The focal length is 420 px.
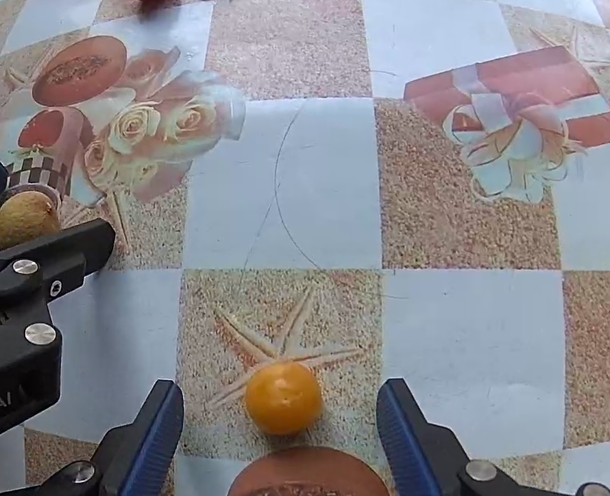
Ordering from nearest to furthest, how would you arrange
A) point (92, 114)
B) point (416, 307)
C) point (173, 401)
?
point (173, 401) → point (416, 307) → point (92, 114)

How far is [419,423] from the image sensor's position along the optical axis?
9.1cm

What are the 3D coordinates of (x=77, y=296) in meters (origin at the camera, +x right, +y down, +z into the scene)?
(-0.083, 0.017, 0.138)

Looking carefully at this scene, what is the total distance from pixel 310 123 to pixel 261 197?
33mm

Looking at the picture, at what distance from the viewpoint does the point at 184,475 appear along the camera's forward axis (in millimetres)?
120

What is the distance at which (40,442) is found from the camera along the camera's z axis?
124 millimetres

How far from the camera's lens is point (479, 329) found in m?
0.127

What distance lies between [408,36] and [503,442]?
158 millimetres

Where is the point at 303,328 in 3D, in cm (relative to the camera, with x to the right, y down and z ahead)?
(0.0, 2.5, 13.1)

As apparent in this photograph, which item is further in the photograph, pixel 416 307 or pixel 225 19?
pixel 225 19

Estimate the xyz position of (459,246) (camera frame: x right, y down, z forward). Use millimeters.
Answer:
(51, -1, 134)

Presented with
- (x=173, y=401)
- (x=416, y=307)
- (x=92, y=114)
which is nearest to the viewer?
(x=173, y=401)

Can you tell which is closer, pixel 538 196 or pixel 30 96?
pixel 538 196

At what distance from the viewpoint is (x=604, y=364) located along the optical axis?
0.392ft

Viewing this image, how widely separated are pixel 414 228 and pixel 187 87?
0.340 ft

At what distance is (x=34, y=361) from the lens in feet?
0.238

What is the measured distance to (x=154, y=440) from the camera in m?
0.086

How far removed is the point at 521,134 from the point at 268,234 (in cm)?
10.3

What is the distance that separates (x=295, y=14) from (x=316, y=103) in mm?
51

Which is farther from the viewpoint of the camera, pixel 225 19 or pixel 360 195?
pixel 225 19

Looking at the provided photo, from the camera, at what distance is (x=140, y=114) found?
0.510ft

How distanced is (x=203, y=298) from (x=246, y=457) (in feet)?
0.177

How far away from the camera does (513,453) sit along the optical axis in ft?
0.376
